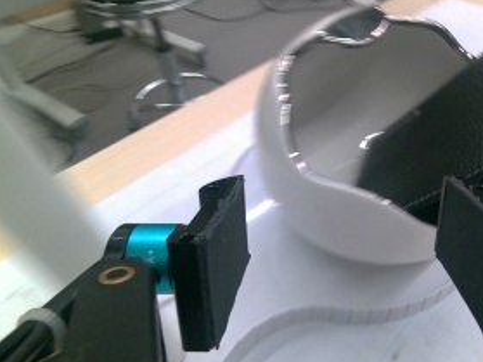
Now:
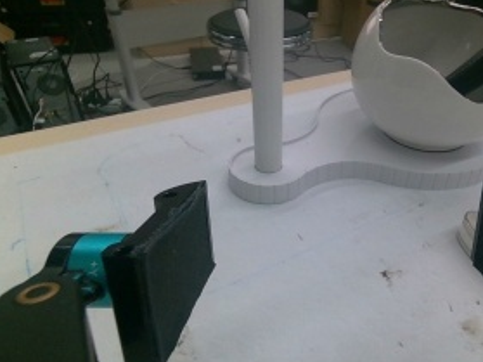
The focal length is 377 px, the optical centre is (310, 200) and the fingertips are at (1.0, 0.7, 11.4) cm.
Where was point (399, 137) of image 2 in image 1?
[335, 253]
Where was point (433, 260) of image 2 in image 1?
out of view
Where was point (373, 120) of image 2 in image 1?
[298, 232]
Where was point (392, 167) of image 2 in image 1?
[339, 307]
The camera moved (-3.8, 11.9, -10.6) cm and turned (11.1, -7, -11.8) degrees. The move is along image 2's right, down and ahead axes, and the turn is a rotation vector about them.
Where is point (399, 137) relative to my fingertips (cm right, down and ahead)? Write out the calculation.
Match in image 1: (335, 253)
Lens distortion: small
Corrected for the turn = (335, 253) rotated by (-11.1, 7, 11.8) degrees = (364, 341)
Shift in y = 341 − 137 = 204 px
Pixels from centre = 341 − 200 = 141 px
Depth = (focal length × move down − pixels from centre × move ahead) / shift = (377 × 11.9 − 141 × (-10.6)) / 204 = (4486.3 − (-1494.6)) / 204 = 5980.9 / 204 = 29.3 cm
Right of the camera = (x − centre x) × depth / focal length = (399 − 310) × 29.3 / 377 = 6.9 cm
Down from the camera = (y − centre y) × depth / focal length = (137 − 200) × 29.3 / 377 = -4.9 cm
From the fingertips = (right, down, depth) − fingertips = (6.9, -4.9, 29.3) − (1.0, 0.7, 11.4) = (5.9, -5.6, 17.9) cm
Would closing now pinch that exact spot? no
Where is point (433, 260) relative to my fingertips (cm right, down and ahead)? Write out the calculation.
Match in image 1: out of view, so can't triangulate
Depth ≈ 22.8 cm
Right of the camera = (x − centre x) × depth / focal length = (433 − 310) × 22.8 / 377 = 7.4 cm
Down from the camera = (y − centre y) × depth / focal length = (260 − 200) × 22.8 / 377 = 3.6 cm
From the fingertips = (right, down, depth) − fingertips = (7.4, 3.6, 22.8) − (1.0, 0.7, 11.4) = (6.4, 2.9, 11.4) cm
Would closing now pinch that exact spot? no
